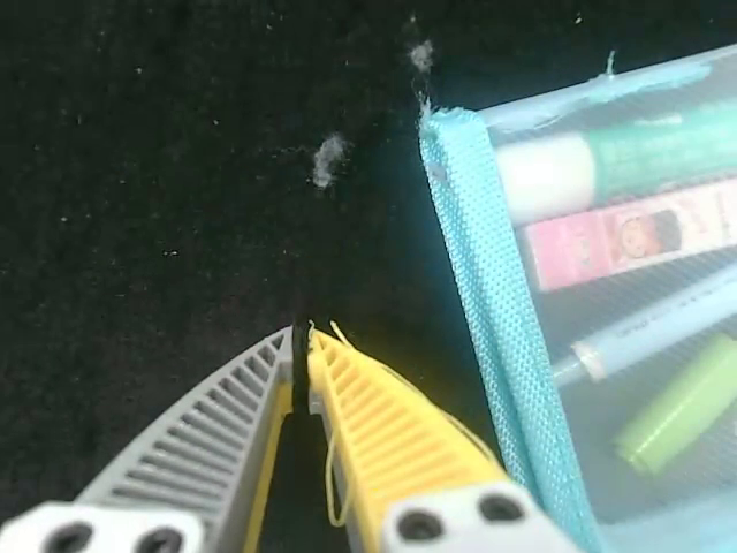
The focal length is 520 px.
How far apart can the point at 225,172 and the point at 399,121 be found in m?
0.05

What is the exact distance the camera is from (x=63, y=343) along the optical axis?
0.13 m

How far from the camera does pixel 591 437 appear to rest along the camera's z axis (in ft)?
0.47

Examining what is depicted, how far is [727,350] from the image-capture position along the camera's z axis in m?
0.14

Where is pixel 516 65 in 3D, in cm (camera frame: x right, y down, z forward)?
(4.5, -5.7, 14.7)

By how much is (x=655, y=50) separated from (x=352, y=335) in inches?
4.68

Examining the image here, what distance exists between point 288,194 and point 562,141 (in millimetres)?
76

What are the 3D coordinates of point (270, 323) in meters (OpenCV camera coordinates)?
(-0.022, 0.014, 0.137)

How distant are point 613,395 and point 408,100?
0.10m

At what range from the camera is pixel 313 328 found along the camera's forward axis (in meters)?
0.14

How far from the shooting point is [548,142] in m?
0.14

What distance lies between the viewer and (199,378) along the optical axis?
0.441ft

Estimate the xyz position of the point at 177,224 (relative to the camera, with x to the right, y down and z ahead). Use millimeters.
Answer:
(-46, -12, 137)

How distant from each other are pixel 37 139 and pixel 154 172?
3.1 cm

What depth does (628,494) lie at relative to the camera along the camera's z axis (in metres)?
0.14

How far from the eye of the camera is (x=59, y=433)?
0.13 metres

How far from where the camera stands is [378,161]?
143 mm

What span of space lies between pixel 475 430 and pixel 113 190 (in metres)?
0.11
